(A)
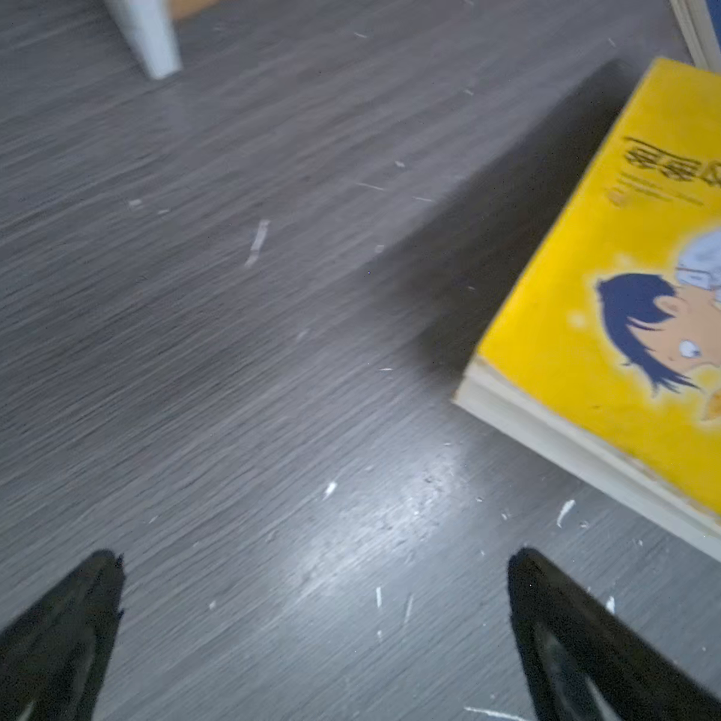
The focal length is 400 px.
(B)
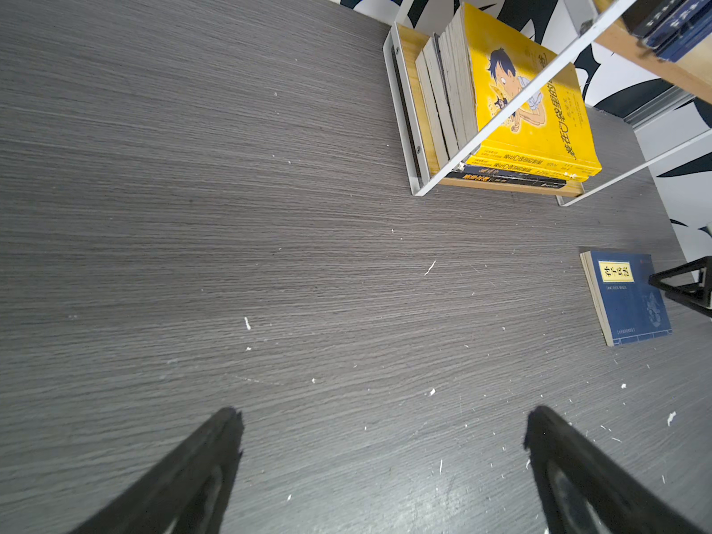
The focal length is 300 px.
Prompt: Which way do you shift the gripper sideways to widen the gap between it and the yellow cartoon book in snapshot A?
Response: left

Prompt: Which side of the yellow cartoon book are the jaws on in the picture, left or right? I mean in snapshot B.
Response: left

